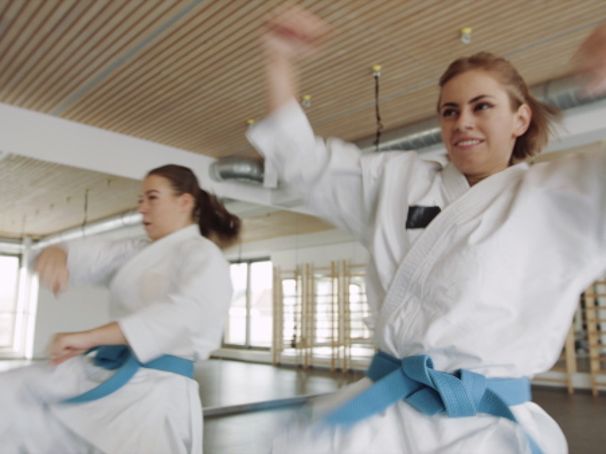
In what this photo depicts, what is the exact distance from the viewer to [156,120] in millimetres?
5179

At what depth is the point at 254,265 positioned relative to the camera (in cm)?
629

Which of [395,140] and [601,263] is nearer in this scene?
[601,263]

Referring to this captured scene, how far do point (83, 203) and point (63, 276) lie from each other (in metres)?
4.58

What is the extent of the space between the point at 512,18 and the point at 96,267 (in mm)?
3102

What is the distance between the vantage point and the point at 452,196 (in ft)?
3.24

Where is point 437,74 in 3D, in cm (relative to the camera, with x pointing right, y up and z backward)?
(110, 125, -428)

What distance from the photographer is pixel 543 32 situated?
12.2ft

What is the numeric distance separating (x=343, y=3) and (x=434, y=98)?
1.76 m

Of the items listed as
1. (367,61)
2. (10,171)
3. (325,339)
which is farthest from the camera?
(325,339)

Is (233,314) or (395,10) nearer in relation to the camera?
(395,10)

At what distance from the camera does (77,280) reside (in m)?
1.94

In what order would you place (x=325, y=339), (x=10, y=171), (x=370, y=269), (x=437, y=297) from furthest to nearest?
(x=325, y=339) > (x=10, y=171) > (x=370, y=269) > (x=437, y=297)

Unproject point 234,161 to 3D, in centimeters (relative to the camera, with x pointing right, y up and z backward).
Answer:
(-81, 77, -607)

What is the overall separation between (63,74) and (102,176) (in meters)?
1.41

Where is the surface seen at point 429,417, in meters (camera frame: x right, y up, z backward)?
(0.20, -0.30, -0.83)

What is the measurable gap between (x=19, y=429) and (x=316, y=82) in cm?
358

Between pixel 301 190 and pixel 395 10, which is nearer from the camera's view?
pixel 301 190

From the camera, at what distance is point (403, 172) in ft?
3.37

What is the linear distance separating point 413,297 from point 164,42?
11.3 ft

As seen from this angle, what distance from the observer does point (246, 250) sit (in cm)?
631

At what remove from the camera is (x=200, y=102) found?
4.78 m

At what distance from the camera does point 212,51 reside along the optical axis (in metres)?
3.91
